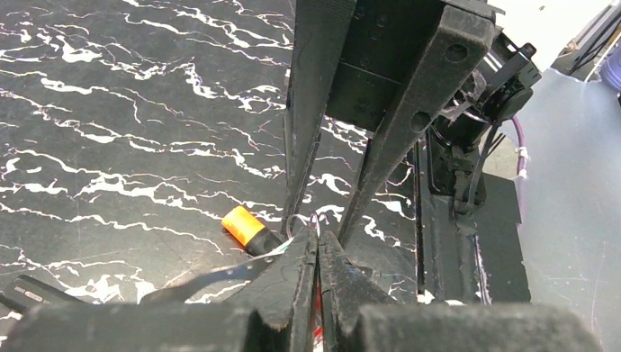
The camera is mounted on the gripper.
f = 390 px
Distance from the point at <281, 206> to the orange-capped marker at <242, 226> in centimeters? Number only.
=> 5.3
Distance from the point at <250, 148> to the point at <100, 175> in centimeters? Number only.
=> 14.9
Distance from the point at <576, 71> to the point at <398, 294> in centimeters? Number only.
=> 56.3
Distance from the point at <493, 96> to the point at <582, 301> in centimeters? Number only.
=> 24.0
Range to the point at <398, 294> in centimeters? Number only.
=> 36.3
Tell me the distance from the camera to the point at <100, 175>. Use centimeters. Number only.
=> 37.5
